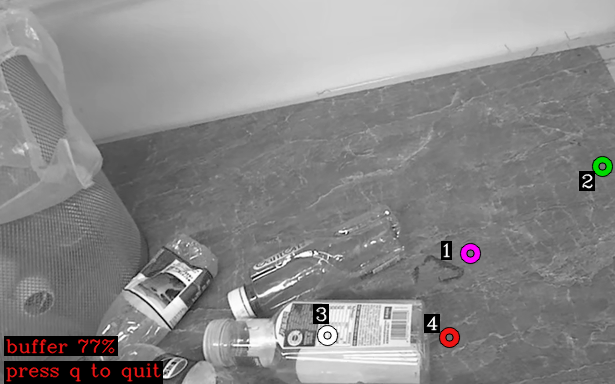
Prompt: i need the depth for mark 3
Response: 441 millimeters

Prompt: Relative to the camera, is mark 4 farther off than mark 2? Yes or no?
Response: no

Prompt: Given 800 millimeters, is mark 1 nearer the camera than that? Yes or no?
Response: yes

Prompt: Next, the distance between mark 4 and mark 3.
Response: 118 millimeters

